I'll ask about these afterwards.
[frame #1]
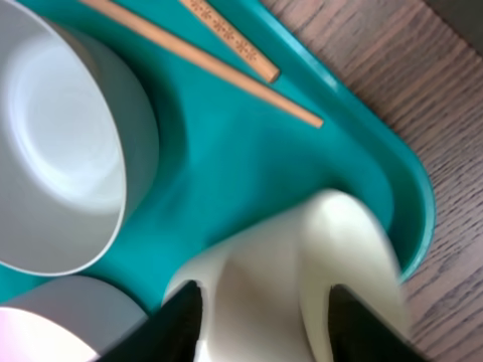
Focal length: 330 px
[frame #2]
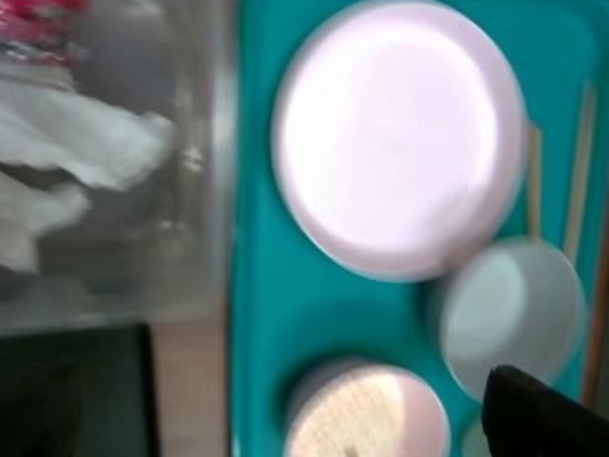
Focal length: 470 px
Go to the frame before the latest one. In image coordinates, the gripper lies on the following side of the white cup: right.
